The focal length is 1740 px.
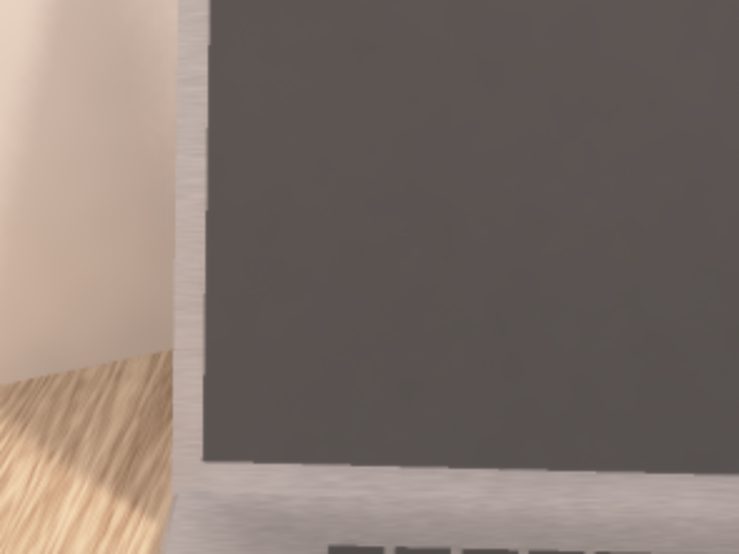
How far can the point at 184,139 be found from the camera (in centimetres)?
50.7

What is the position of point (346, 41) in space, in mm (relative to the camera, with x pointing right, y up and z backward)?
(-7, 68, -501)

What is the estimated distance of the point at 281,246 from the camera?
0.511 meters

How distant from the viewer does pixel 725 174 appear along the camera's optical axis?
0.504 m

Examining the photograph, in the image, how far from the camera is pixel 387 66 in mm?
502

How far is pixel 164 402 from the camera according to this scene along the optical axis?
58.6 cm

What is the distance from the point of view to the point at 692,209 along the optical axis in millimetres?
506

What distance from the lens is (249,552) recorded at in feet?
1.635

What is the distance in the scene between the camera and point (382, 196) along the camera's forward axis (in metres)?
0.508

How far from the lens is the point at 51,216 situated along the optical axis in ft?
1.879
